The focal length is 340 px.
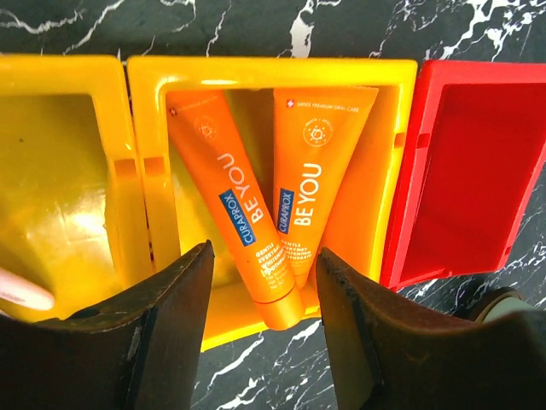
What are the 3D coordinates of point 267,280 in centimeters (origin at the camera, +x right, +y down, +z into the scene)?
(0.0, 4.1, 18.9)

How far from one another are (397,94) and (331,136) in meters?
0.034

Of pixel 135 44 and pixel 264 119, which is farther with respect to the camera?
pixel 264 119

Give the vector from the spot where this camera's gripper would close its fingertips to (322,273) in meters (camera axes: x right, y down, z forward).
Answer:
(0.023, 0.007, -0.020)

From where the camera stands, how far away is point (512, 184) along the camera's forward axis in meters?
0.220

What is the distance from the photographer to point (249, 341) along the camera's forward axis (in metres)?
0.281

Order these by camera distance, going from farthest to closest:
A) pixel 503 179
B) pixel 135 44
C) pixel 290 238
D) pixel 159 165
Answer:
pixel 503 179
pixel 290 238
pixel 135 44
pixel 159 165

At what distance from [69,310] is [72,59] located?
16.7 cm

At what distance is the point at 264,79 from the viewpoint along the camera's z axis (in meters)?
0.119

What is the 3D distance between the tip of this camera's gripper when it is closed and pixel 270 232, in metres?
0.039

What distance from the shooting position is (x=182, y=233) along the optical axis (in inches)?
8.44

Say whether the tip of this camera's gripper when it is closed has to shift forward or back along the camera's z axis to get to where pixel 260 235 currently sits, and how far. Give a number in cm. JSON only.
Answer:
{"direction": "forward", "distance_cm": 3.4}

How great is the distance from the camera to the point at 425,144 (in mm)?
158

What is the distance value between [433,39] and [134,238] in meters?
0.242

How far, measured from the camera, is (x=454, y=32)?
0.242 m

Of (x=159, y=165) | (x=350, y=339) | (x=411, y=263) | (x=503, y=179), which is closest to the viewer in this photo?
(x=350, y=339)

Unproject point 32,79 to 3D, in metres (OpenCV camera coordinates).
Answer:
(-0.065, -0.036, 0.092)

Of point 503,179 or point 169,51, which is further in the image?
point 503,179

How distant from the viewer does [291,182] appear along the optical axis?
0.175 meters

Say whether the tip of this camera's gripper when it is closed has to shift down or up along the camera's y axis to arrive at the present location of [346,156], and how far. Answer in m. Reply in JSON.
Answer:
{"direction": "up", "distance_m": 0.044}

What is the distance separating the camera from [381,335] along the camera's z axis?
6.3cm

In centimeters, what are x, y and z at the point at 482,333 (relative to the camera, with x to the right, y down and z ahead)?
(2.5, 1.5, 3.9)

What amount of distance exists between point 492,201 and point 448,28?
0.128m

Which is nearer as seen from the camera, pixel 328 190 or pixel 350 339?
pixel 350 339

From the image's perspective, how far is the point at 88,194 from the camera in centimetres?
18.3

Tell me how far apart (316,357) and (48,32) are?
32.4cm

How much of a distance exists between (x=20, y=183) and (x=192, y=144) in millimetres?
89
